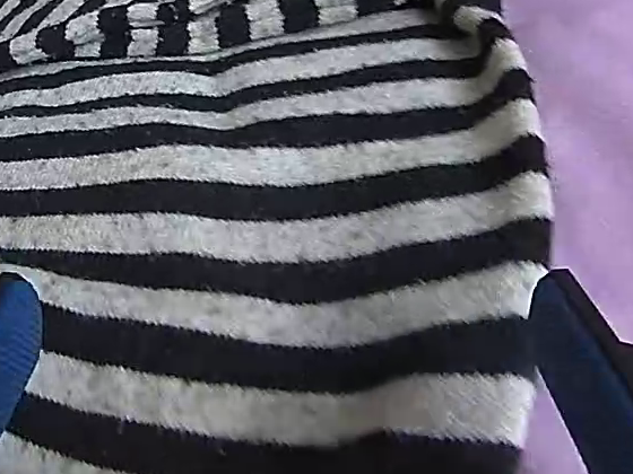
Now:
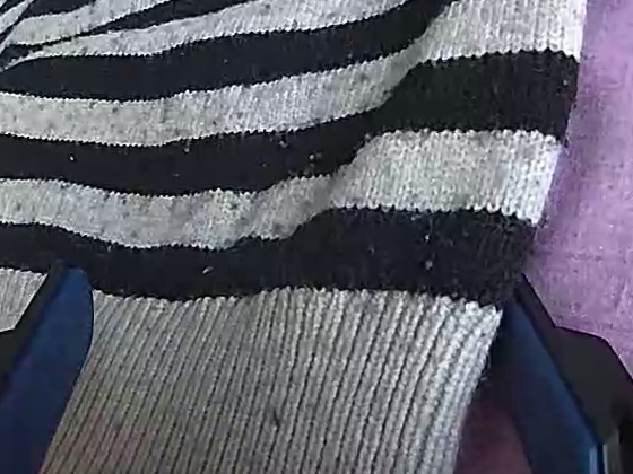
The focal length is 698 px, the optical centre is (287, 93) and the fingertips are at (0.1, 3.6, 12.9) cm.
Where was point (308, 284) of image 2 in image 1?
out of view
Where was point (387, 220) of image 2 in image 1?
out of view
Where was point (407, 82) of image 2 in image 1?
[366, 443]
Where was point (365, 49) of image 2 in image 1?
[312, 381]
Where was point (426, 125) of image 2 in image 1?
out of view
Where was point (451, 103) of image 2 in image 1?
out of view
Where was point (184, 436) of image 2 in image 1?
out of view
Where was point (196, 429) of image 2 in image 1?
out of view
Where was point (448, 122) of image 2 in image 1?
out of view
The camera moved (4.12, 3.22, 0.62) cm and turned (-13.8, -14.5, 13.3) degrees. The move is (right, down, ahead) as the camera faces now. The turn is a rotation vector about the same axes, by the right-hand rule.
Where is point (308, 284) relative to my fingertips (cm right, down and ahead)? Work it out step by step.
In image 1: out of view, so can't triangulate
Estimated depth ≈ 12.0 cm
Right of the camera = (x - centre x) · depth / focal length = (308 - 287) · 12.0 / 698 = 0.4 cm
Down from the camera = (y - centre y) · depth / focal length = (284 - 93) · 12.0 / 698 = 3.3 cm
Offset = (right, down, depth) - fingertips = (0.4, 3.3, 12.0) - (0.1, 3.6, 12.9) = (0.3, -0.3, -0.9) cm
Would closing now pinch that exact spot? yes
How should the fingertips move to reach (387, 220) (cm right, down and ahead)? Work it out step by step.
In image 1: out of view, so can't triangulate
Estimated depth ≈ 11.2 cm
Right of the camera = (x - centre x) · depth / focal length = (387 - 287) · 11.2 / 698 = 1.6 cm
Down from the camera = (y - centre y) · depth / focal length = (220 - 93) · 11.2 / 698 = 2.0 cm
Offset = (right, down, depth) - fingertips = (1.6, 2.0, 11.2) - (0.1, 3.6, 12.9) = (1.5, -1.6, -1.7) cm
Would closing now pinch that exact spot? no
